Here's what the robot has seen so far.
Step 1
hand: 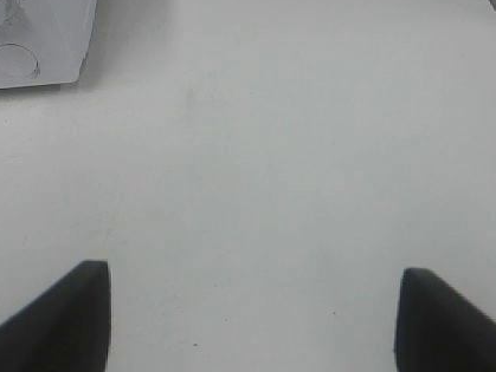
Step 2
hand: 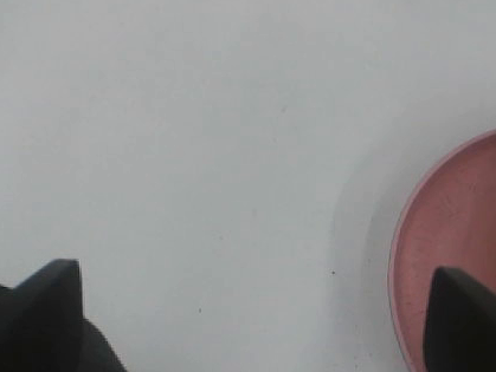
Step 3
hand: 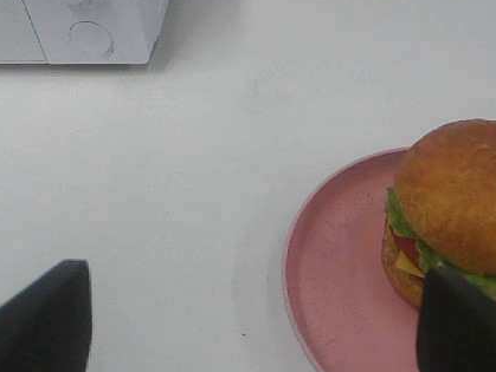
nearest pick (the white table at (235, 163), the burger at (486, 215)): The burger
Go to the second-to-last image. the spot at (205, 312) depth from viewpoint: 353 millimeters
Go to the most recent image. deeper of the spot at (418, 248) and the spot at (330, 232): The spot at (330, 232)
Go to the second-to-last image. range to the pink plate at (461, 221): 356 millimeters
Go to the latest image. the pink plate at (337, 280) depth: 383 millimeters
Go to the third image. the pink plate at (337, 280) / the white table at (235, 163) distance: 129 millimeters
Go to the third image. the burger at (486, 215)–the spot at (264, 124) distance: 219 millimeters
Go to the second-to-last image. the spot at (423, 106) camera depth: 388 millimeters
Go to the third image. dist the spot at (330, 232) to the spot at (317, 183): 54 millimeters
